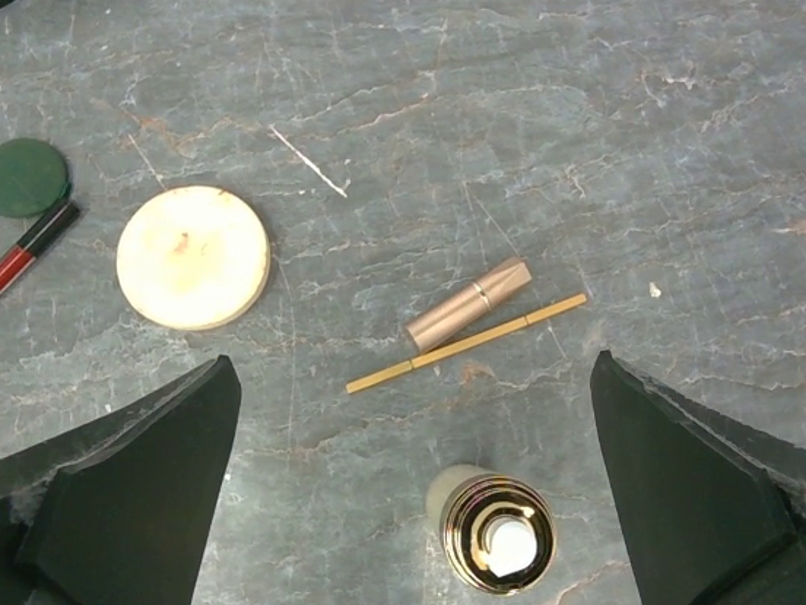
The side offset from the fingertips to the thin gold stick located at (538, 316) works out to seven centimetres to the right.
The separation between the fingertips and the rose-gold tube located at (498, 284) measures twenty-three centimetres.
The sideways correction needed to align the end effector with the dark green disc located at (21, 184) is twenty-four centimetres to the left.
